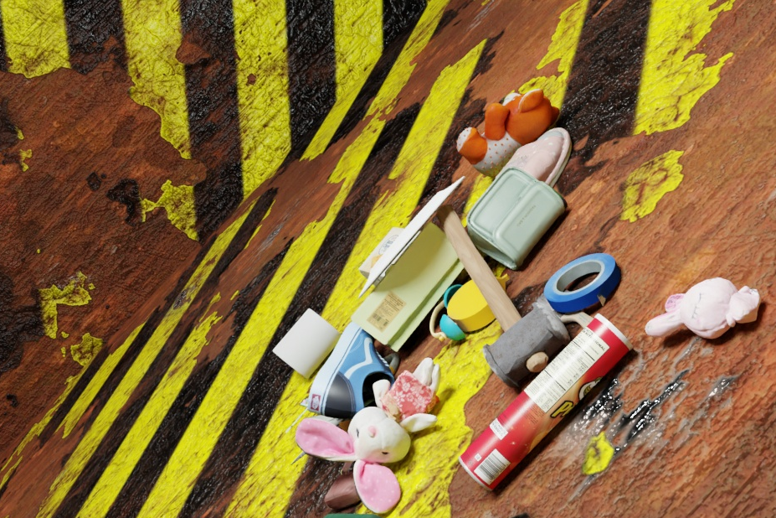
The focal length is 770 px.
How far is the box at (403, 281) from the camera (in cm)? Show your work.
Endpoints: (449, 241), (371, 335)
Real size ≈ 18.0 cm
Size in pixels = √((449 − 371)² + (335 − 241)²) = 122 px
Distance from the camera = focal length × real size ÷ size in pixels = 770 × 18.0 ÷ 122 = 113.6 cm
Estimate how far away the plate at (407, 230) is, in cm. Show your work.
Endpoints: (461, 176), (361, 296)
Real size ≈ 23.7 cm
Size in pixels = √((461 − 361)² + (296 − 176)²) = 156 px
Distance from the camera = focal length × real size ÷ size in pixels = 770 × 23.7 ÷ 156 = 117.0 cm
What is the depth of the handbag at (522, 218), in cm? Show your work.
Endpoints: (543, 182), (485, 254)
Real size ≈ 13.3 cm
Size in pixels = √((543 − 485)² + (254 − 182)²) = 92 px
Distance from the camera = focal length × real size ÷ size in pixels = 770 × 13.3 ÷ 92 = 111.3 cm
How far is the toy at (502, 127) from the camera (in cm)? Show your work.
Endpoints: (465, 159), (542, 90)
Real size ≈ 17.8 cm
Size in pixels = √((542 − 465)² + (159 − 90)²) = 103 px
Distance from the camera = focal length × real size ÷ size in pixels = 770 × 17.8 ÷ 103 = 133.1 cm
